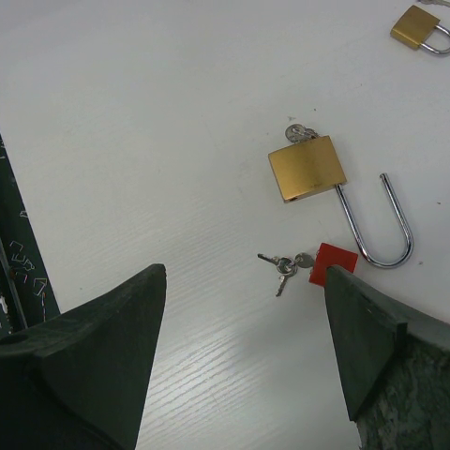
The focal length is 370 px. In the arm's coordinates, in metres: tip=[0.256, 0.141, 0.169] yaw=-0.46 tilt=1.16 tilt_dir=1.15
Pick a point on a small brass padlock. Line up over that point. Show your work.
Small brass padlock: pixel (416, 23)
Going straight down, the gripper lands at: (265, 306)
Offset right in the picture ≈ 0.150 m
Offset up in the picture ≈ 0.261 m
Picture right, in the arm's axes = (cos(yaw), sin(yaw)) = (cos(-0.46), sin(-0.46)) = (0.896, -0.444)
Picture up, in the arm's axes = (-sin(yaw), cos(yaw)) = (0.444, 0.896)
Move = offset right * picture right + offset up * picture up = 0.150 * (0.896, -0.444) + 0.261 * (0.444, 0.896) = (0.250, 0.167) m
Target = tip + move = (0.256, 0.141) + (0.250, 0.167) = (0.506, 0.308) m
Distance to move = sqrt(0.250^2 + 0.167^2) = 0.301 m
Lined up before the move (within 0.02 m)? 0.301 >= 0.02, so no
